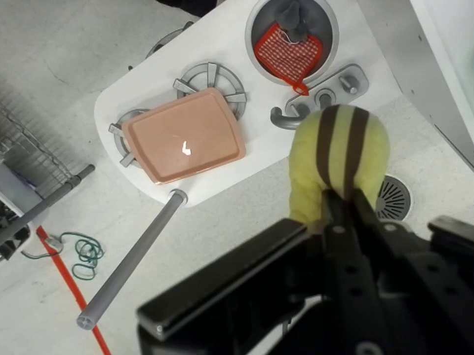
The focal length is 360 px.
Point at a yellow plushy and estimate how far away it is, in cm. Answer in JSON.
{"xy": [305, 148], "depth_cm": 17.0}
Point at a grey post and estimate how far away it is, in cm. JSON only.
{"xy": [135, 256], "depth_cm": 61.4}
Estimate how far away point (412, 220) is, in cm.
128.2
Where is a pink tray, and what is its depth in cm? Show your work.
Pixel: (185, 138)
Opposite edges: (170, 102), (195, 174)
Apparent span = sqrt((195 - 170)^2 + (174 - 102)^2) = 76 px
Real span: about 14.9 cm
Depth = focal length * real span / apparent span = 360 * 14.9 / 76 = 70.6 cm
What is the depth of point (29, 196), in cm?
118.2
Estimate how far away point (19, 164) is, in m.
1.291
